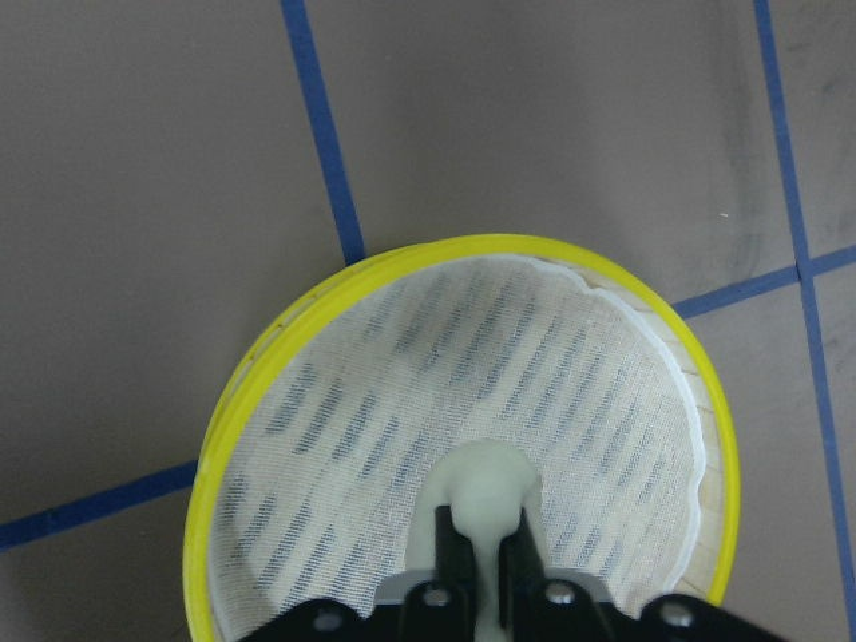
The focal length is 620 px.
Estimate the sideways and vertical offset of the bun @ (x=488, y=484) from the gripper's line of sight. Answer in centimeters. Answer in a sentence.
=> The move is 0.2 cm right and 1.7 cm up.
